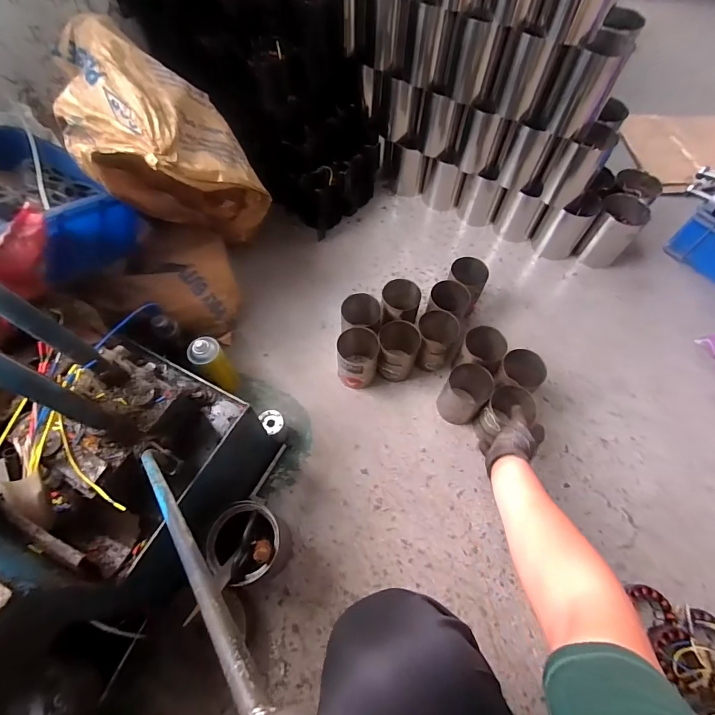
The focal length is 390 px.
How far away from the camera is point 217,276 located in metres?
0.922

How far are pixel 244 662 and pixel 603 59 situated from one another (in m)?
1.079

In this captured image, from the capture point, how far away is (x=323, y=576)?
0.737 metres

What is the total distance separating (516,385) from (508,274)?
1.544ft

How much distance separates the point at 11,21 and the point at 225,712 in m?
1.322

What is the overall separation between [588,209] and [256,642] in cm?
125.2

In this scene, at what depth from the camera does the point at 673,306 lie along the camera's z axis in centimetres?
109.8

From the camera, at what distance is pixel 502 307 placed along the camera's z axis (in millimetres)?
1027

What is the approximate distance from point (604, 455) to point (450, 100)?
91.9 centimetres

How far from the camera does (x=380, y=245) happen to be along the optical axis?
113.0cm

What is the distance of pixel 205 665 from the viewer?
0.658 meters

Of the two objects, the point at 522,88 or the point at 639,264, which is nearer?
the point at 522,88

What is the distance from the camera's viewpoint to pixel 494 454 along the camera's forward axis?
65.4 cm

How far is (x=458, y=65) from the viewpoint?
903 millimetres

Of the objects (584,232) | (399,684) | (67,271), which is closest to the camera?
(399,684)

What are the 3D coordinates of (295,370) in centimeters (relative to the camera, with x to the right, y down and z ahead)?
(-14.9, 3.1, 93.5)

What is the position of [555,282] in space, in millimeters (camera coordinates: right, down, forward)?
(573, -218, 1127)

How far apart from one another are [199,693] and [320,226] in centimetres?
104.1

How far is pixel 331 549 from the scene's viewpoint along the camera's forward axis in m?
0.757

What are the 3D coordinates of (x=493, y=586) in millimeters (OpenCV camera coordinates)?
(253, 427, 728)

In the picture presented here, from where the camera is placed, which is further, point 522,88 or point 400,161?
point 400,161

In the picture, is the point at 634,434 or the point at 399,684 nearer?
the point at 399,684

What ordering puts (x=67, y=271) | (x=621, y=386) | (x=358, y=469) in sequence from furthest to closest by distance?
(x=621, y=386)
(x=358, y=469)
(x=67, y=271)
